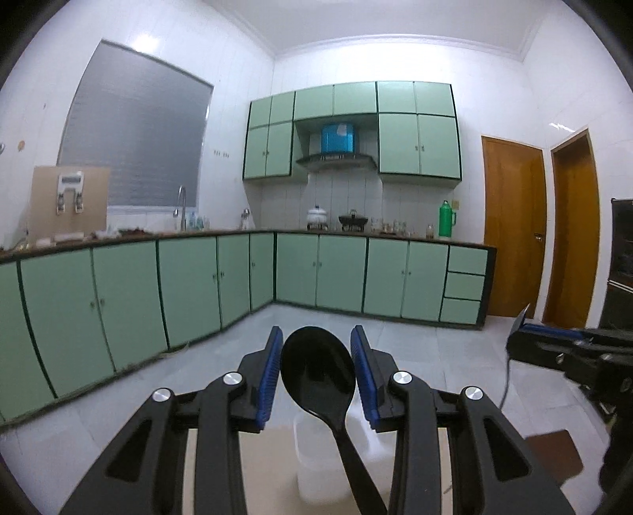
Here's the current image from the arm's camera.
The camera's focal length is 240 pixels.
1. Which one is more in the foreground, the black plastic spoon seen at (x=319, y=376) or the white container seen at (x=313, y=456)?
black plastic spoon
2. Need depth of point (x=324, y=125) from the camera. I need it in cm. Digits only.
236
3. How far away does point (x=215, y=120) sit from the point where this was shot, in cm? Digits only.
203
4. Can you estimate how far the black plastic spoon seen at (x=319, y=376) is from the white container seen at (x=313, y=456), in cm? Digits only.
14
